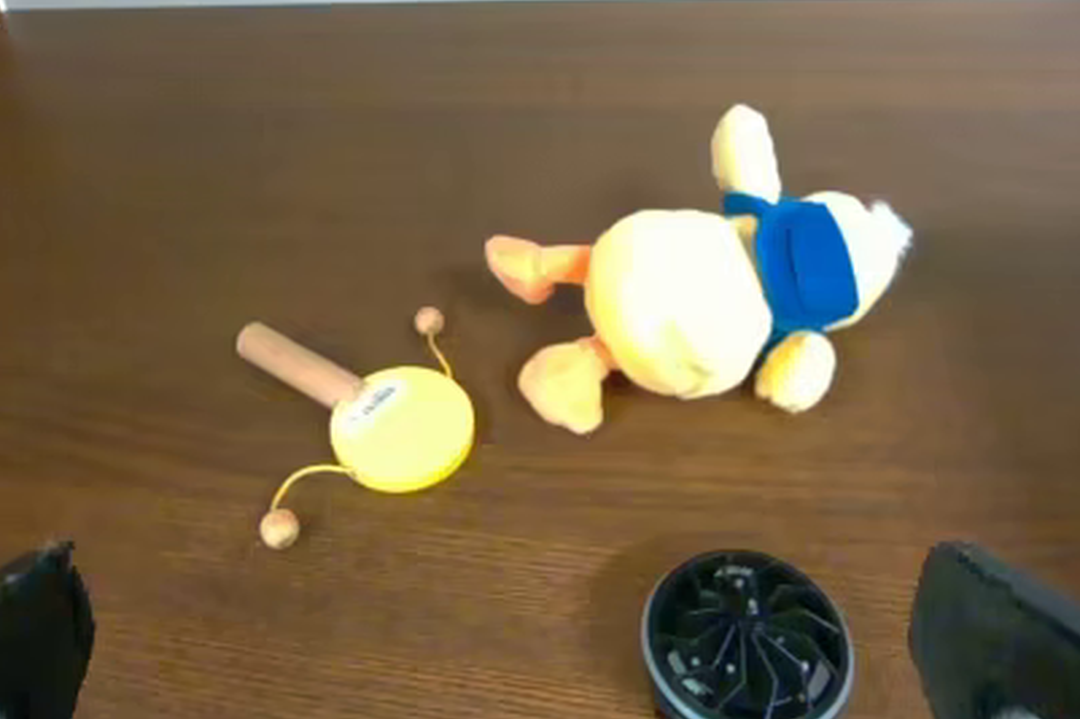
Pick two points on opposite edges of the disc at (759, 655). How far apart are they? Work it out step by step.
Physical size ≈ 5.1 cm
Opposite edges: (645, 655), (852, 655)
Apparent size = 852 - 645 = 207 px
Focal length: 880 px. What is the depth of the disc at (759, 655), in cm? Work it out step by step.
Depth = focal length * physical size / apparent size = 880 * 5.1 / 207 = 21.7 cm
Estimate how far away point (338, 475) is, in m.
0.303
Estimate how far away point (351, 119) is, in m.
0.504
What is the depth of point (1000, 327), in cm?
32.9
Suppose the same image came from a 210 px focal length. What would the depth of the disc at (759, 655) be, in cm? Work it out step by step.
Depth = focal length * physical size / apparent size = 210 * 5.1 / 207 = 5.2 cm
